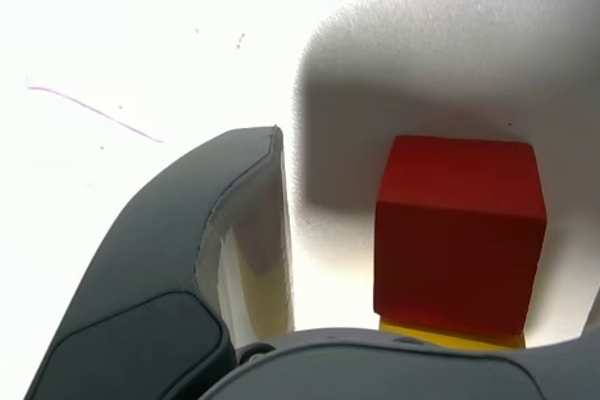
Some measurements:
(1) Is the red cube at pixel 459,235 more than 0.025 metres wide, edge to edge?
a. No b. Yes
Solution: b.
(2) How long is the red cube at pixel 459,235 in reality?
a. 0.018 metres b. 0.057 metres c. 0.032 metres
Solution: b.
